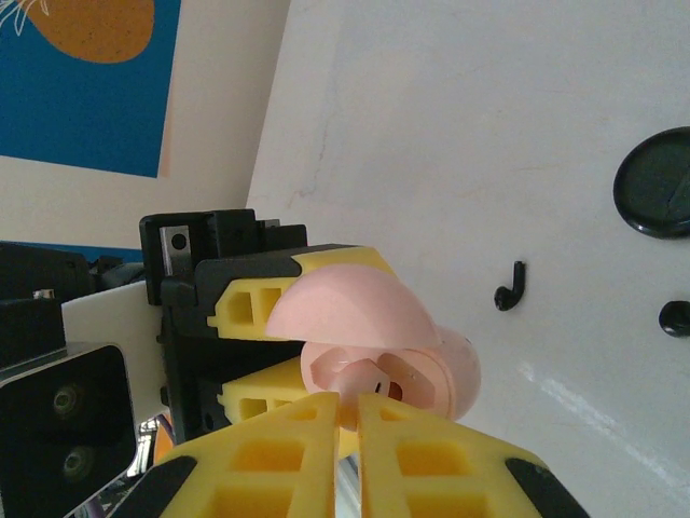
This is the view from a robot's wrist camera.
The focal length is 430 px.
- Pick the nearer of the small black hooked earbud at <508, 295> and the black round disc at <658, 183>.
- Should be the black round disc.
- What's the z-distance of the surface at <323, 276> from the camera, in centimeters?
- The depth is 9.8 cm.
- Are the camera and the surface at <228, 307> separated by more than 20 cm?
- no
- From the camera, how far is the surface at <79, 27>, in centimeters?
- I'd say 53.8 cm.
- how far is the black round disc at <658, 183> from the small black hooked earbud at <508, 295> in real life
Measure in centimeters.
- About 10.0 cm, straight-line.
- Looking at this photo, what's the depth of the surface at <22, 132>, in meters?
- 0.553 m or so.
